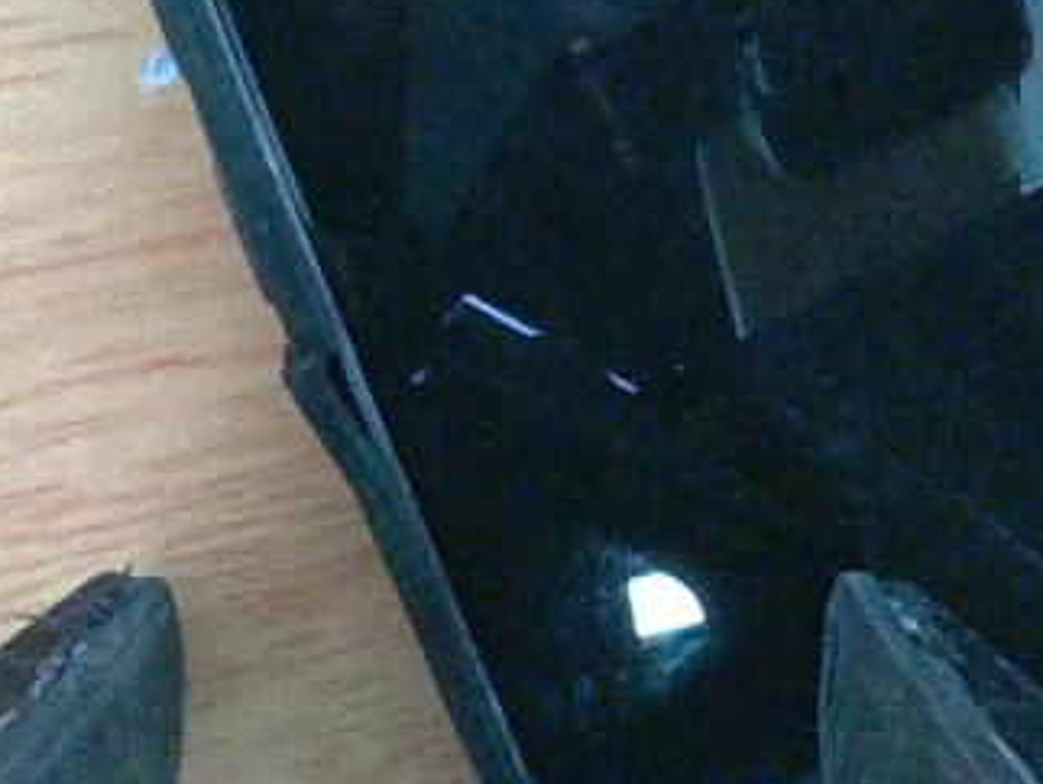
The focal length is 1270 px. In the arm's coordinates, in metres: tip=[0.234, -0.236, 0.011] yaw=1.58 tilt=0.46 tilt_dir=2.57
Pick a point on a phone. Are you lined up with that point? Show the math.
Phone: pixel (762, 409)
Where the gripper would land: (500, 653)
Error right in the picture ≈ 0.020 m
Error up in the picture ≈ 0.018 m
Picture right, in the arm's axes = (cos(yaw), sin(yaw)) = (cos(1.58), sin(1.58)) = (-0.009, 1.000)
Picture up, in the arm's axes = (-sin(yaw), cos(yaw)) = (-1.000, -0.009)
Move = error right * picture right + error up * picture up = 0.020 * (-0.009, 1.000) + 0.018 * (-1.000, -0.009) = (-0.018, 0.020) m
Target = tip + move = (0.234, -0.236) + (-0.018, 0.020) = (0.216, -0.216) m
Length of the move = sqrt((-0.018)^2 + 0.020^2) = 0.027 m
Lined up (within 0.02 m)? 0.027 >= 0.02, so no
